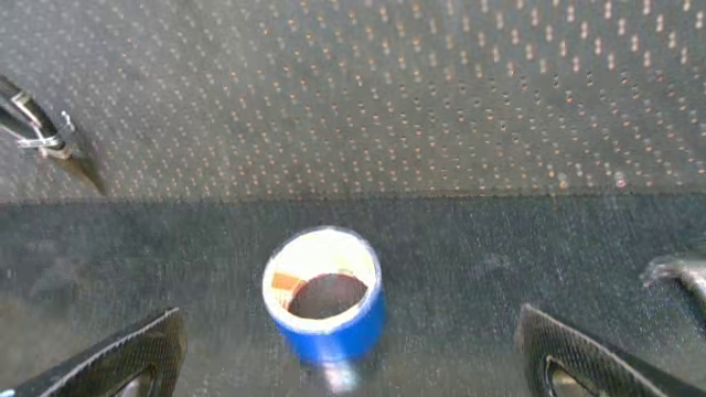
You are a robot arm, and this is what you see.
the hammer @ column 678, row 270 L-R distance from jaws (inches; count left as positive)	-9.0
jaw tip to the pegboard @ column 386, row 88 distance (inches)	10.2
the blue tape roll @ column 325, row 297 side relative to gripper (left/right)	left
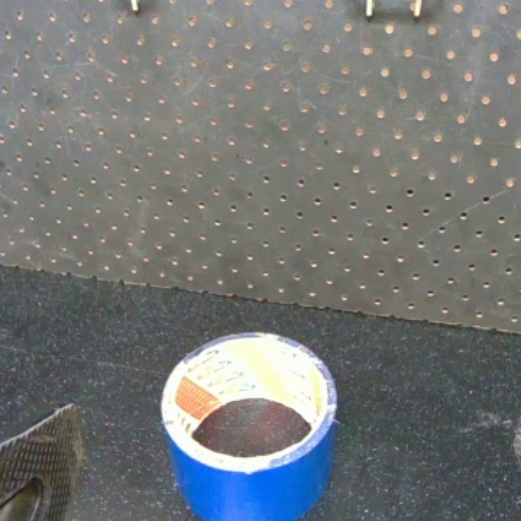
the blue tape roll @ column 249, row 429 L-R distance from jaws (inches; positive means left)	1.5
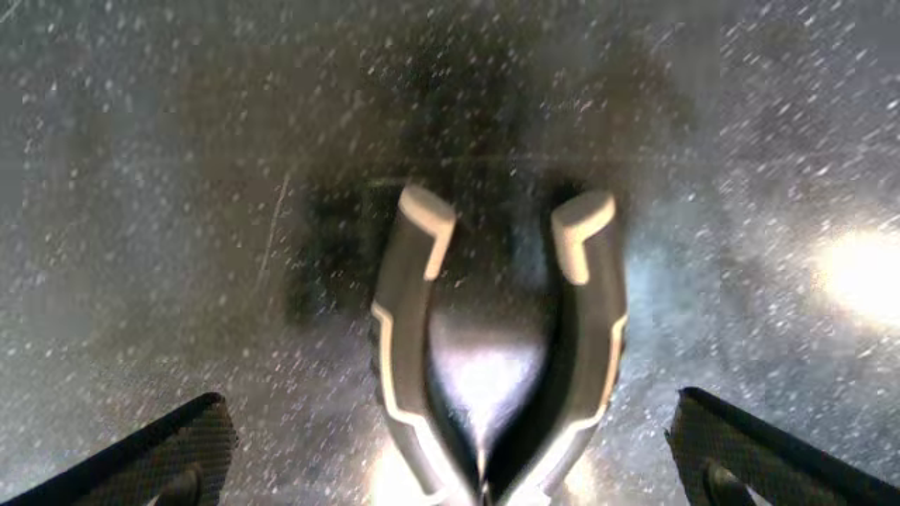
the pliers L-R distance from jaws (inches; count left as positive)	0.4
